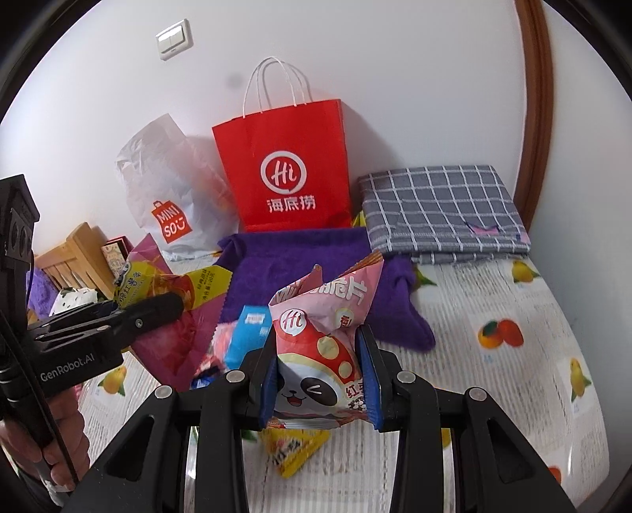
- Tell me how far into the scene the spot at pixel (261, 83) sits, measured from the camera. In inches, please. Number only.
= 14.8
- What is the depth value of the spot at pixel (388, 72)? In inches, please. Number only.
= 13.8
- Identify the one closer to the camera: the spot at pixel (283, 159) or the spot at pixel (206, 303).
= spot at pixel (206, 303)
